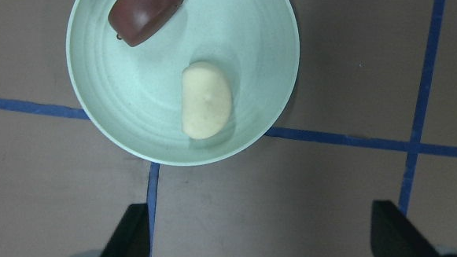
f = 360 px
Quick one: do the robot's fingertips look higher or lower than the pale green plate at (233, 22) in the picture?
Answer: Lower.
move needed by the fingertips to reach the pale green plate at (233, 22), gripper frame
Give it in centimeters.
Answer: Left 1.0 cm, then up 9.0 cm, then forward 18.0 cm.
